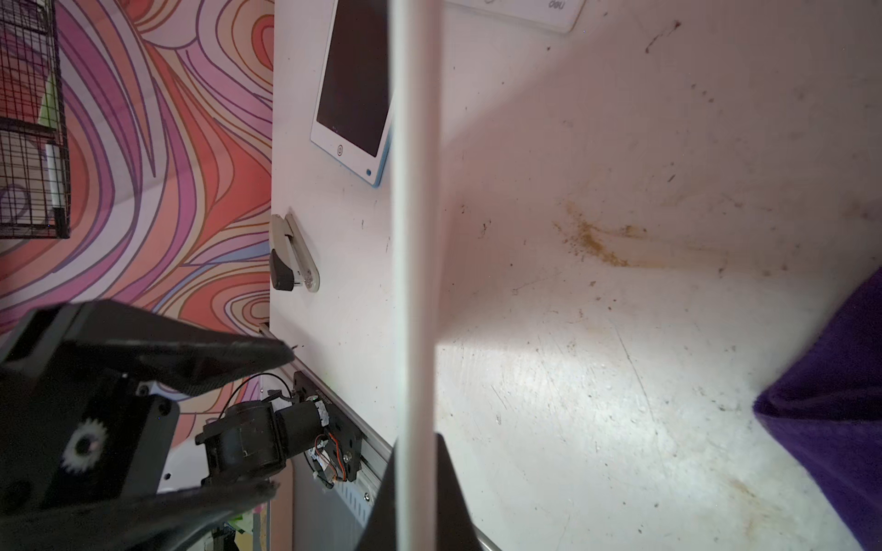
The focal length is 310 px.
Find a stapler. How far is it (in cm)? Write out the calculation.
Pixel: (292, 267)
Edge pixels: (270, 255), (308, 251)
Apparent span = sqrt((308 - 270)^2 + (255 - 251)^2) = 38 px
Real span: about 5.7 cm
Depth = focal length * real span / apparent span = 310 * 5.7 / 38 = 46.5 cm
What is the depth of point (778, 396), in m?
0.140
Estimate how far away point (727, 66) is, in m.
0.158
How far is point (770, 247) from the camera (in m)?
0.149
